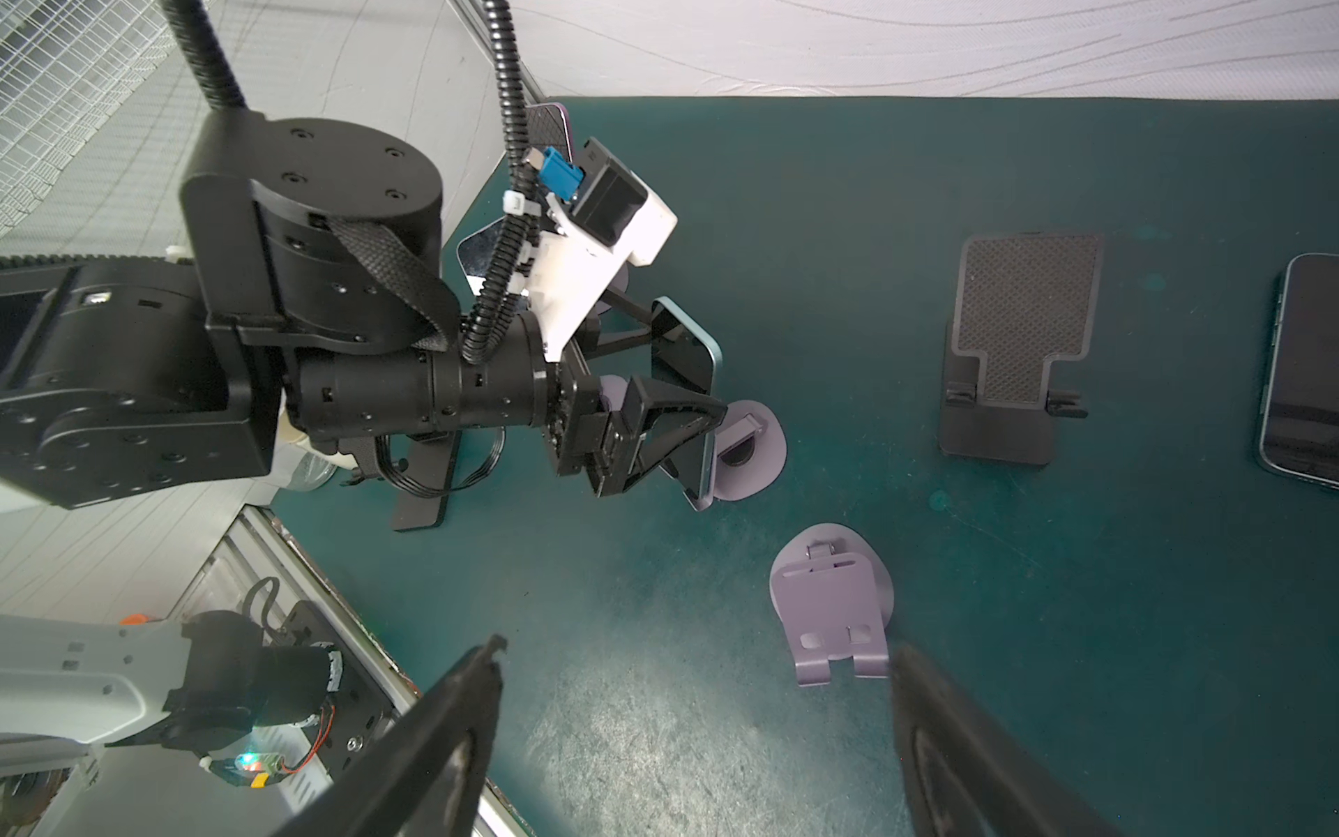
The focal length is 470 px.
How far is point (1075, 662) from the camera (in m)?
0.280
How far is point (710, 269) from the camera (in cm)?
51.1
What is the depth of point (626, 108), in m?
0.700
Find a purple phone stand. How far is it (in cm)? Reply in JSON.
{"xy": [830, 577], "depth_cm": 27.2}
